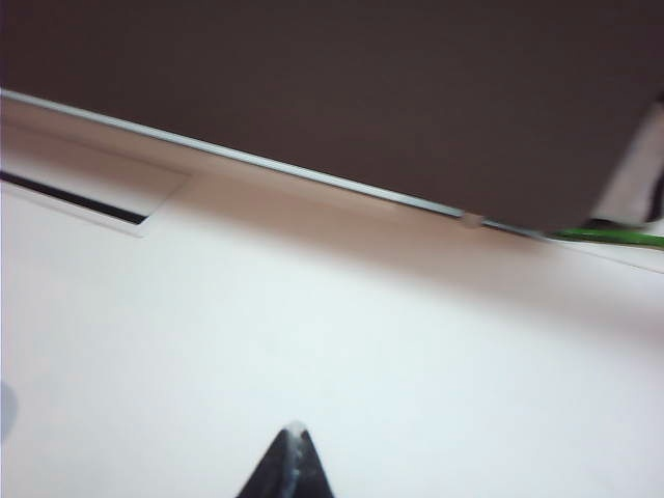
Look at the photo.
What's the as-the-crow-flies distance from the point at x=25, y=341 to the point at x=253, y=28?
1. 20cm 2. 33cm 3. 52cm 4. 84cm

2

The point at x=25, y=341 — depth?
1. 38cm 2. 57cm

1

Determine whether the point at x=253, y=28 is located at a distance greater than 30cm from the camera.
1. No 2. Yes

2

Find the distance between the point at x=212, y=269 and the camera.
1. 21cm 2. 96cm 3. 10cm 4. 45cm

4

